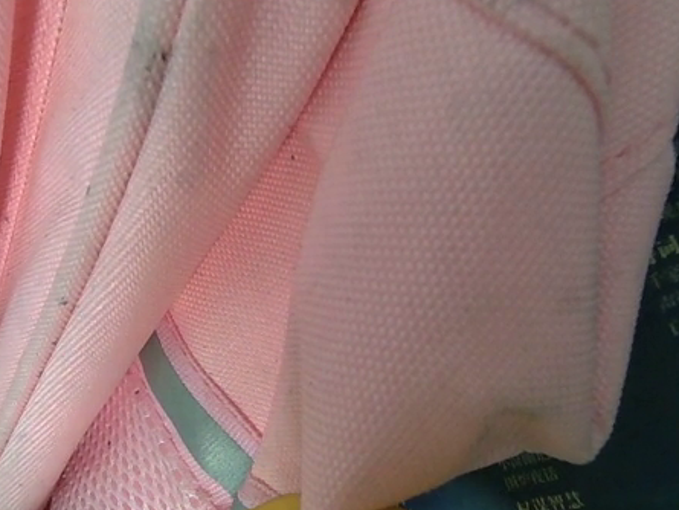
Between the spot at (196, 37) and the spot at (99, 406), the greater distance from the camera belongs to the spot at (99, 406).
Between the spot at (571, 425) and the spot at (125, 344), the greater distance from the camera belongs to the spot at (125, 344).
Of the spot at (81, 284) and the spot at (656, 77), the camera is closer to the spot at (656, 77).
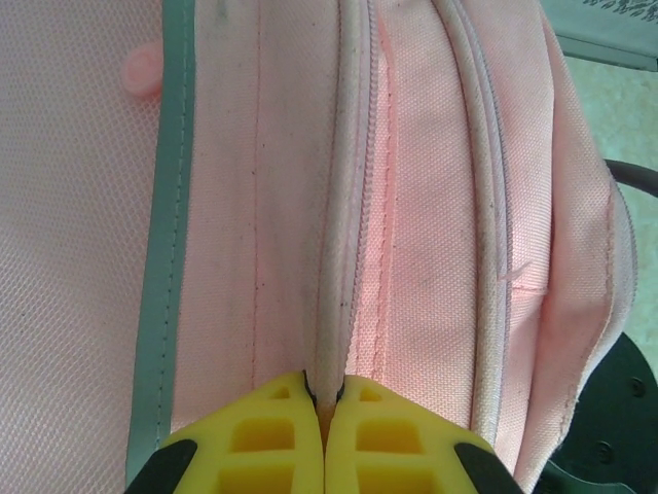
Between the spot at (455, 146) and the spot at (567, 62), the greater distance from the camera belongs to the spot at (567, 62).
